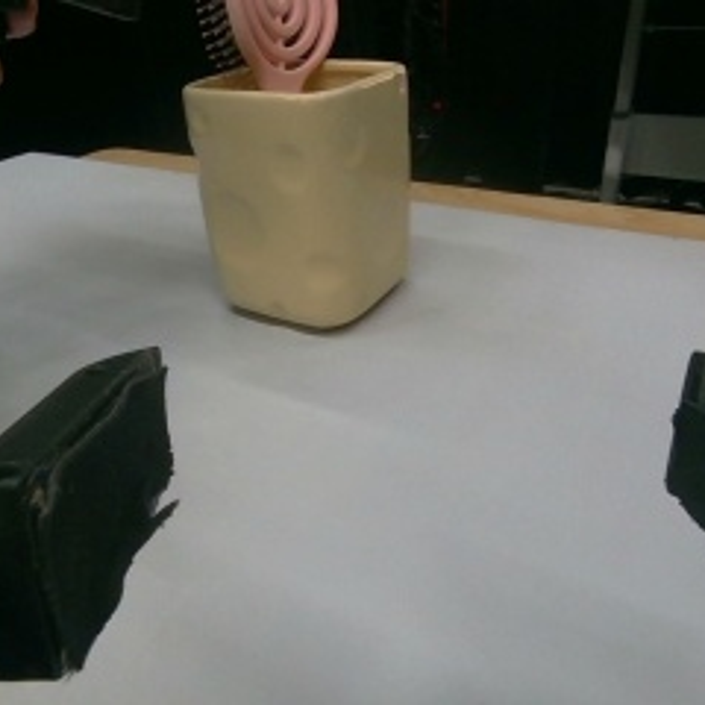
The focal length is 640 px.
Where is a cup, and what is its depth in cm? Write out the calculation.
Location: (306, 154)
Edges: (295, 94), (322, 327)
Apparent size = √((322 - 295)² + (327 - 94)²) = 235 px
Real size ≈ 10.3 cm
Depth = focal length × real size / apparent size = 640 × 10.3 / 235 = 28.1 cm
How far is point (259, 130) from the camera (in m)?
0.259
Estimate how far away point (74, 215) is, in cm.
47.8
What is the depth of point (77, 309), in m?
0.346
